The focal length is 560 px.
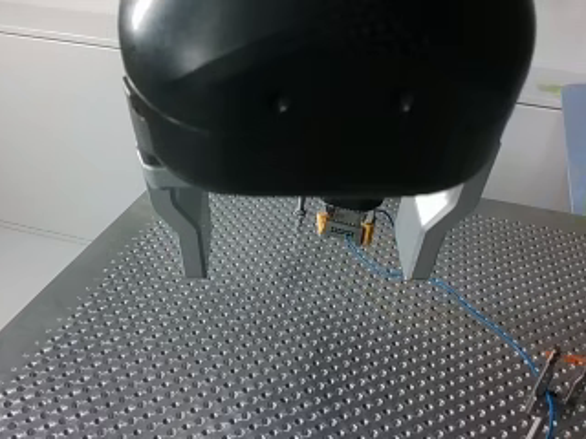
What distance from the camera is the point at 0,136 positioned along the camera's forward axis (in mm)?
1795

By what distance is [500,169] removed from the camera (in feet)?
4.694

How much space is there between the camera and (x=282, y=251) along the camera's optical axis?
77.8cm

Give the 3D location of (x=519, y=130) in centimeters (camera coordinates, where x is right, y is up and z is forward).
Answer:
(54.1, 21.2, 137.4)

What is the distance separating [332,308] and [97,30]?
128.4 cm

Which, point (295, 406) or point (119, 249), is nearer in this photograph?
point (295, 406)

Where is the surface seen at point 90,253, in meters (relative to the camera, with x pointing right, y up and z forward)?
(-0.272, -0.046, 0.737)

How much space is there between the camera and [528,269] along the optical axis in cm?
78.9

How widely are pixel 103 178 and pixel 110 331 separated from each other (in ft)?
4.146

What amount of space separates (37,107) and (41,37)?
224 mm

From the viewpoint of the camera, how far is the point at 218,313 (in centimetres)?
65.6

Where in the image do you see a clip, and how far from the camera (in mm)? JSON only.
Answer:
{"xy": [561, 375], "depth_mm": 618}

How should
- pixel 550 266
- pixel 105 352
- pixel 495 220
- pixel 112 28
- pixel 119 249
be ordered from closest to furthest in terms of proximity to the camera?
pixel 105 352 → pixel 119 249 → pixel 550 266 → pixel 495 220 → pixel 112 28

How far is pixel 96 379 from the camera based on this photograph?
0.554 m

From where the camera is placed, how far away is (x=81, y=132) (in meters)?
1.708

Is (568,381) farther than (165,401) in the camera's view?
Yes

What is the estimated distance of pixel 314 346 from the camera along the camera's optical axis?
2.041 ft

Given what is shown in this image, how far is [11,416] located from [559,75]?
4.496ft
